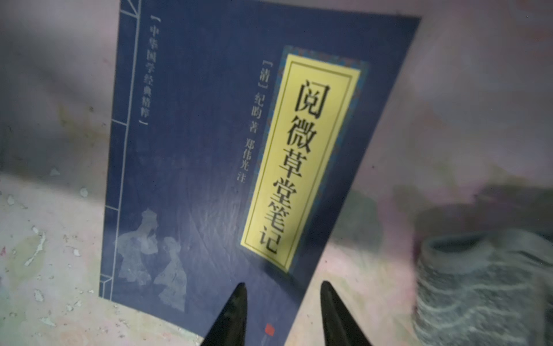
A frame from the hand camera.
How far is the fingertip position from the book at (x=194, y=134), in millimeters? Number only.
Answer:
91
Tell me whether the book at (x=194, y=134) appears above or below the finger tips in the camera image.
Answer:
Above
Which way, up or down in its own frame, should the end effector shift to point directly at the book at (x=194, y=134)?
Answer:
up
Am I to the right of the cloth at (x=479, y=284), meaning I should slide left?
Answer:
No
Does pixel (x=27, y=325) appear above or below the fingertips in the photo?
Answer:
Below
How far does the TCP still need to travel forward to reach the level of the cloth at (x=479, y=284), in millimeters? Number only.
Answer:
12
